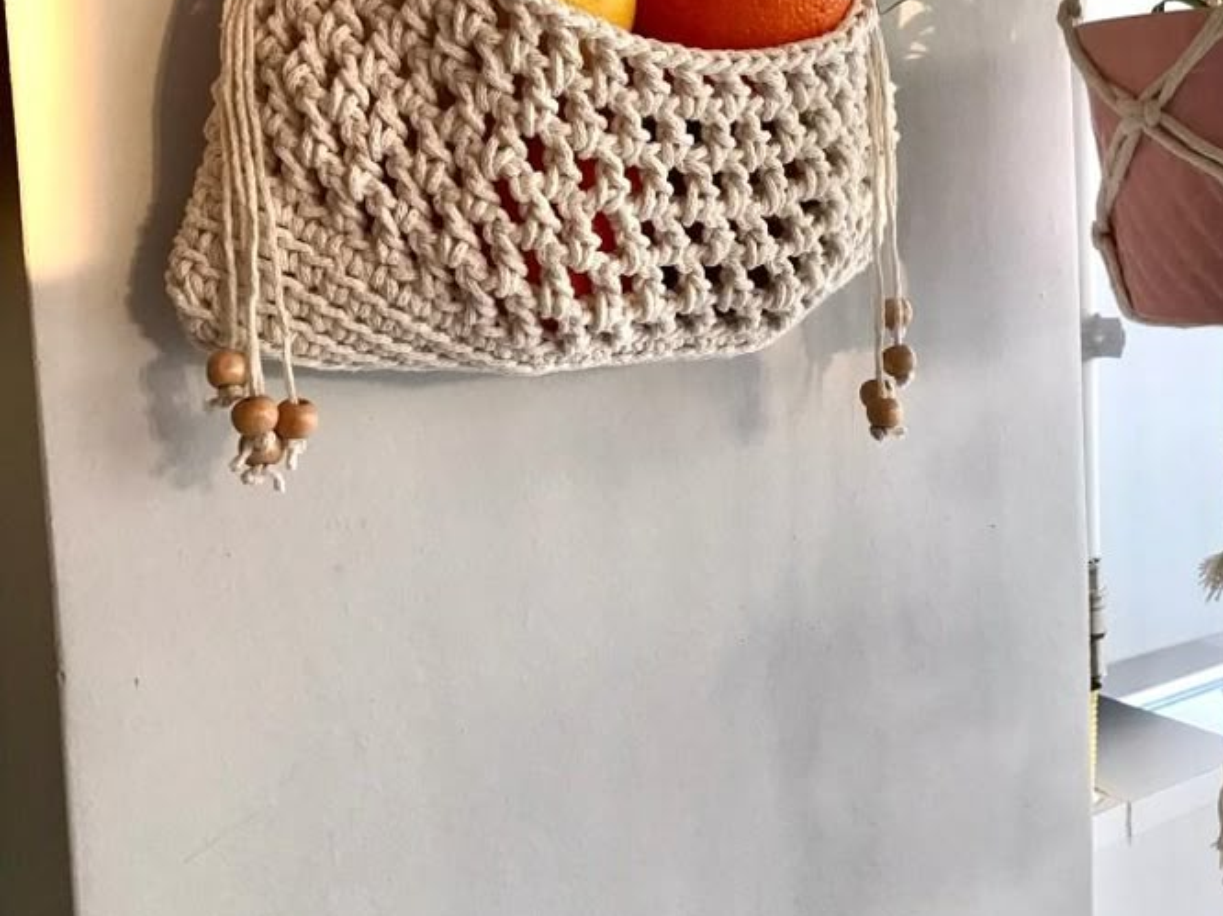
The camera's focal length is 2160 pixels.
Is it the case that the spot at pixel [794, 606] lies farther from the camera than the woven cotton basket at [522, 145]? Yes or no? Yes
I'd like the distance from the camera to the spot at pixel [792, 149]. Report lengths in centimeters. ~78.9 cm
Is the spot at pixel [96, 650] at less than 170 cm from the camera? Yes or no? Yes
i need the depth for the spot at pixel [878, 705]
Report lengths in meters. ~0.962 m
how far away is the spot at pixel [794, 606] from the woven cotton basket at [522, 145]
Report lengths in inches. ~11.5 in
